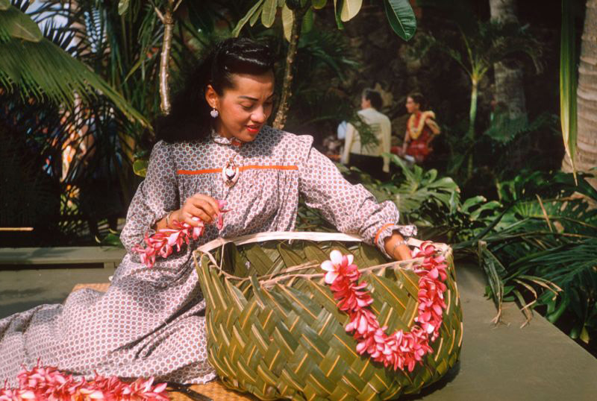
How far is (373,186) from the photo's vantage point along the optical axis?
15.2 ft

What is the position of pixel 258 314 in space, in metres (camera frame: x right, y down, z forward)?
(-0.11, 0.32, 1.90)

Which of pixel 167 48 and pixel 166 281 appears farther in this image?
pixel 167 48

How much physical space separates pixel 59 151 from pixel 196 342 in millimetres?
3278

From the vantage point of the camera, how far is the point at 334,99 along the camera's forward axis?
198 inches

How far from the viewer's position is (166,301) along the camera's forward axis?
2.39 meters

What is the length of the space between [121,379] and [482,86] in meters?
9.13

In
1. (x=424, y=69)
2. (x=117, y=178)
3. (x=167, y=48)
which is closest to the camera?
(x=167, y=48)

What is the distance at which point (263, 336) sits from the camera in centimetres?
189

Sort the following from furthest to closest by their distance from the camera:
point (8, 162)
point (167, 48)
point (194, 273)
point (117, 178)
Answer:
point (117, 178), point (8, 162), point (167, 48), point (194, 273)

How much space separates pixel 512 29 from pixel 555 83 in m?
3.61

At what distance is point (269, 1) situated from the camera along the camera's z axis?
2689mm

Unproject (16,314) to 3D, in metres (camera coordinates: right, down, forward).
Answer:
(-1.09, 0.45, 2.61)

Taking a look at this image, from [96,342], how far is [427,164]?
672cm

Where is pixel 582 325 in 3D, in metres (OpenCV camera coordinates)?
(1.25, 0.55, 2.97)

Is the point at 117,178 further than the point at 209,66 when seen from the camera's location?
Yes

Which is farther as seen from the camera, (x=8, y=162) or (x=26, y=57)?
(x=8, y=162)

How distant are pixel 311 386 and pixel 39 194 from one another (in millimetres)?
3423

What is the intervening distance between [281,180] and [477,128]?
8048 mm

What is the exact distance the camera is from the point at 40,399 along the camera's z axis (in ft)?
5.95

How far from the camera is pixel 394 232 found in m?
2.32

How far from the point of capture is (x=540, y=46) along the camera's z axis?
25.6 ft

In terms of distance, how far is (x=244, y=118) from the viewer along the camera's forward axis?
7.65 feet
